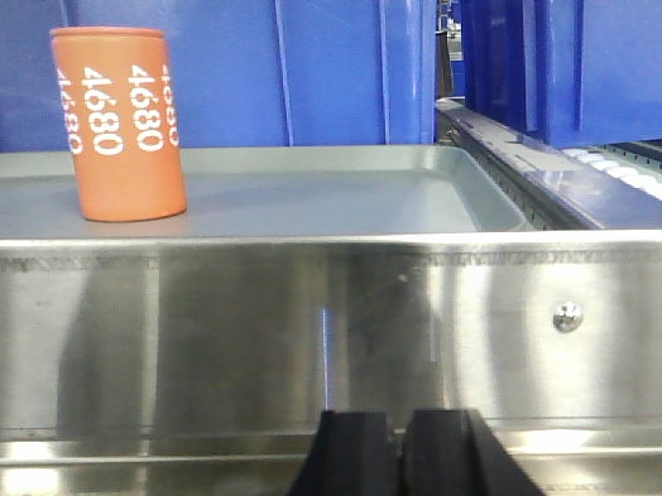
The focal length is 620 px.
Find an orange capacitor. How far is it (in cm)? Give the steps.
Position in the image: (119, 124)
Edge pixels: (107, 27), (131, 221)
Apparent span = √((131 − 107)² + (221 − 27)²) = 195 px
Physical span ≈ 8.3 cm
Depth = focal length × physical span ÷ apparent span = 620 × 8.3 ÷ 195 = 26.4 cm
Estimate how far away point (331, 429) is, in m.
0.103
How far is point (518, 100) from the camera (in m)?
0.617
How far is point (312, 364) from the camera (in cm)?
19.8
